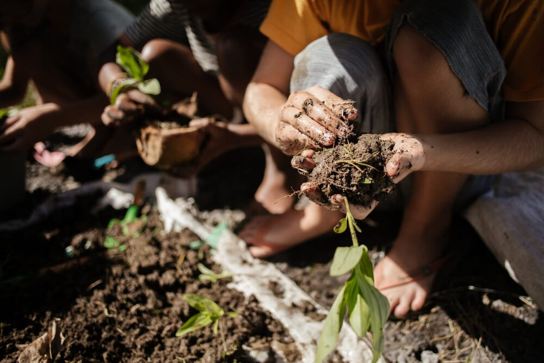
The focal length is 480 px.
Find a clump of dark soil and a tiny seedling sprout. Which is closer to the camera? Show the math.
Clump of dark soil: pixel (353, 170), depth ≈ 63.6 cm
Tiny seedling sprout: pixel (204, 316), depth ≈ 77.7 cm
Comparison: 63.6 < 77.7
Closer: clump of dark soil
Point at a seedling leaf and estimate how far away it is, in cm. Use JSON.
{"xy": [375, 310], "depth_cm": 58.0}
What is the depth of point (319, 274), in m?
0.940
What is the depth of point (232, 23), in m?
1.112
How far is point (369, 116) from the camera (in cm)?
84.1
